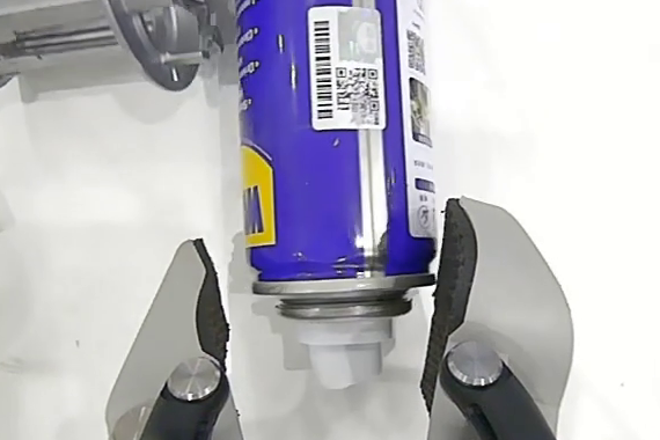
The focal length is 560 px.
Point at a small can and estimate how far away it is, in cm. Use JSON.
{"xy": [328, 89], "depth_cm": 11.4}
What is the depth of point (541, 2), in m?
0.16
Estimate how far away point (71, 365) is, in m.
0.15
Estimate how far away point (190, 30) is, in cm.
13.1
